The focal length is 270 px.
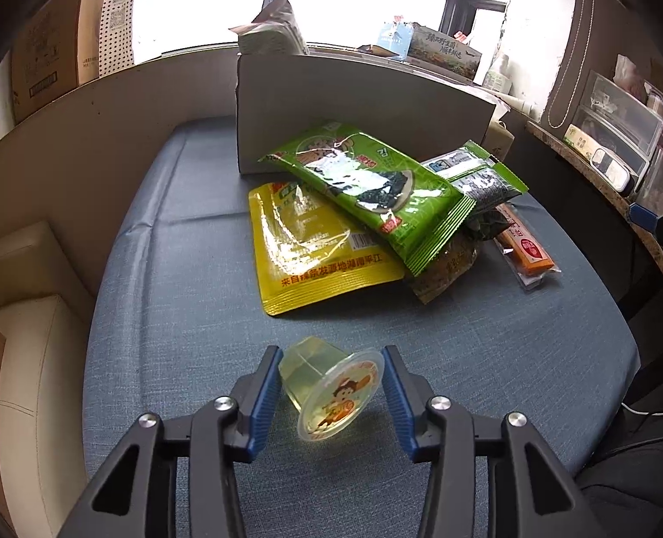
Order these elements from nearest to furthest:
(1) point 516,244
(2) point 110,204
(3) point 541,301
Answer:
(3) point 541,301 → (1) point 516,244 → (2) point 110,204

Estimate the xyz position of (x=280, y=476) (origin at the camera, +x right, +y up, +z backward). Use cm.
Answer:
(-2.3, -9.1, -9.0)

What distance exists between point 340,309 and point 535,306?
0.574 feet

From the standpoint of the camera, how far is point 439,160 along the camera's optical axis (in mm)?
202

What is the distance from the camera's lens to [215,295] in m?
0.148

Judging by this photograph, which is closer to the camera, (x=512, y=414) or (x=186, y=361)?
(x=512, y=414)

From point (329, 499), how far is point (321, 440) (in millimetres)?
30

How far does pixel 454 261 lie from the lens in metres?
0.172

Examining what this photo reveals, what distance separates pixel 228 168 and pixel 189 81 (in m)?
0.251

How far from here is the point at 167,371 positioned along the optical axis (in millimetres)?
112

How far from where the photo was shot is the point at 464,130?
0.255 m

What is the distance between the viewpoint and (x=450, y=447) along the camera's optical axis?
2.15 inches

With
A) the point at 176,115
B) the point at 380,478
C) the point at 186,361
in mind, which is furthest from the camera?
the point at 176,115

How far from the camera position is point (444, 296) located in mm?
173

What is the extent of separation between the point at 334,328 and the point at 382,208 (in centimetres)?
7.6

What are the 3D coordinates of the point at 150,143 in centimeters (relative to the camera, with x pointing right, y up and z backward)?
(-32.1, 22.9, -35.8)

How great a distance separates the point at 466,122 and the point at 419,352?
0.869ft

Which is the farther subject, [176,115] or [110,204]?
[110,204]

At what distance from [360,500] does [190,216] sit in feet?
0.721

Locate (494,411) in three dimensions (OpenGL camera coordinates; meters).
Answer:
(0.097, -0.083, -0.119)

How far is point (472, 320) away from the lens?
0.531 ft

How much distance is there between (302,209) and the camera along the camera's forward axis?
178 millimetres
